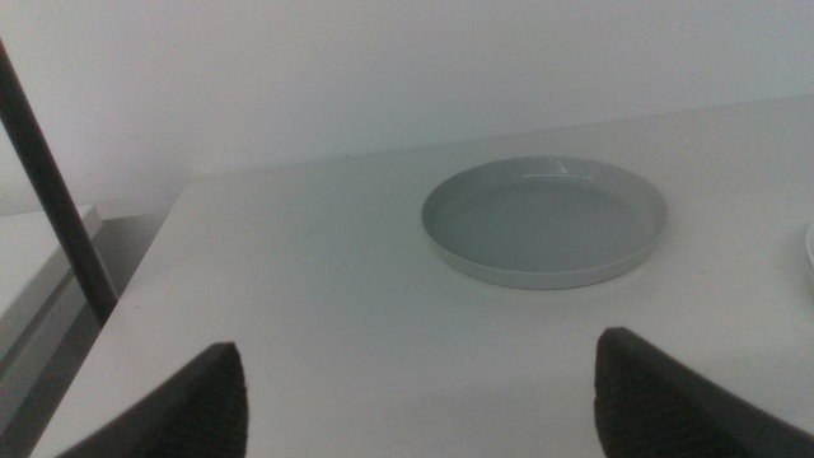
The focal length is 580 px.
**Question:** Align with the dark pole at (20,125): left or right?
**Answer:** left

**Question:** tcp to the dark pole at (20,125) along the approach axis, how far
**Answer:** 0.272 metres

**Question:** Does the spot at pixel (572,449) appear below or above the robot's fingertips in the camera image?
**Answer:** below

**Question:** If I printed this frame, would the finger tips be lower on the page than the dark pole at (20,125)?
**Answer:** yes

